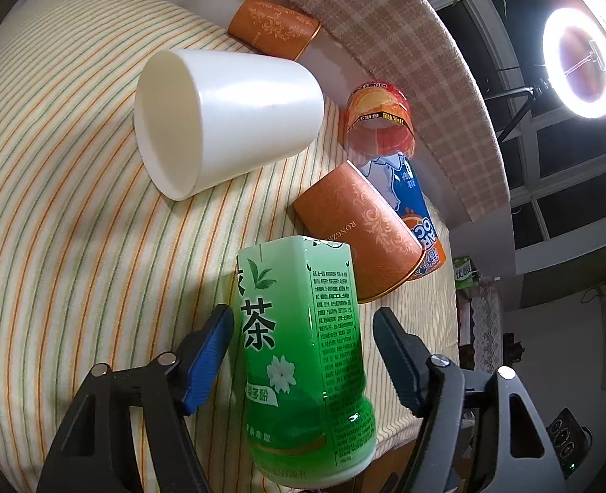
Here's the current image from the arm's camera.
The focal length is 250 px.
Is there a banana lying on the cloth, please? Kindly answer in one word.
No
Estimate the distance from the camera to point (118, 105).
10.2 cm
For the blue can seen at (416, 217) and the point seen at (300, 354), whose distance to the camera is larger?
the blue can
Need depth of the copper cup seen at (361, 237) from the camera.
14.9 cm
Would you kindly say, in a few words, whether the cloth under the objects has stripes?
Yes, it has stripes.
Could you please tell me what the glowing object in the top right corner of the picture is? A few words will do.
A ring light
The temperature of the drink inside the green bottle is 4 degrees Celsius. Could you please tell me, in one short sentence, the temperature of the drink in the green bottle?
The drink in the green bottle is at 4 degrees Celsius.
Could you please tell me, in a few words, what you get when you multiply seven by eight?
Fifty-six
Depth-wise, which is further back, point (316, 251) or point (488, 136)?
point (488, 136)
